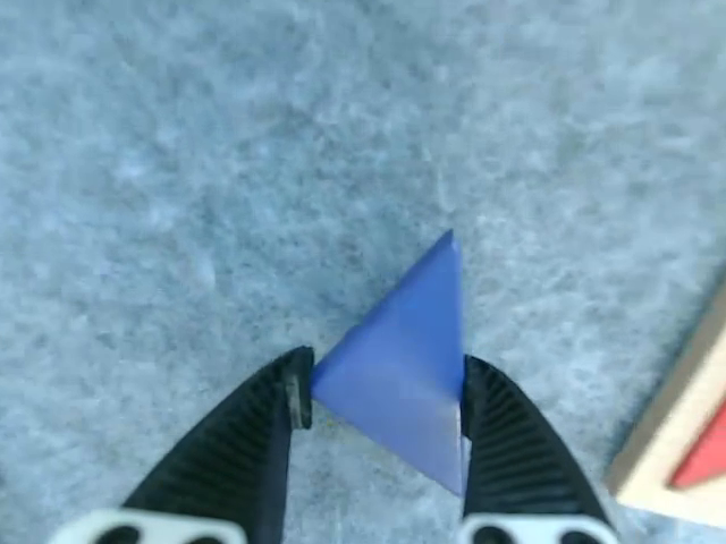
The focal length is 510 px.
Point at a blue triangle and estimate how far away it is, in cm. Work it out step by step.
Pixel: (403, 357)
Opposite edges: (316, 364), (463, 363)
Span in the image = sqrt((463 - 316)^2 + (364 - 363)^2) = 147 px
Physical span: about 3.3 cm
Depth = focal length * physical span / span in the image = 510 * 3.3 / 147 = 11.4 cm
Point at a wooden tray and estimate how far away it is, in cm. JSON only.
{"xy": [668, 455], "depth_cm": 13.5}
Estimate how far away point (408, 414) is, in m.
0.12
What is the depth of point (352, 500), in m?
0.15
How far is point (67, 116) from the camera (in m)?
0.11
